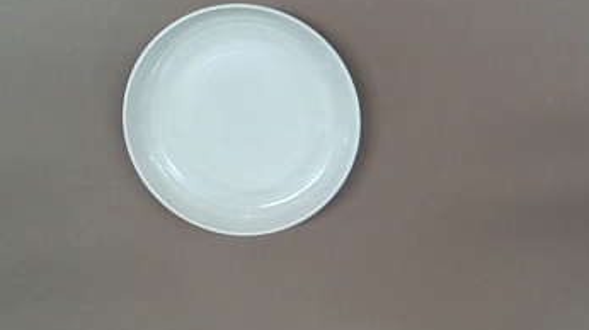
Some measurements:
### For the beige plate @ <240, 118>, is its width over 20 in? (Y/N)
N.

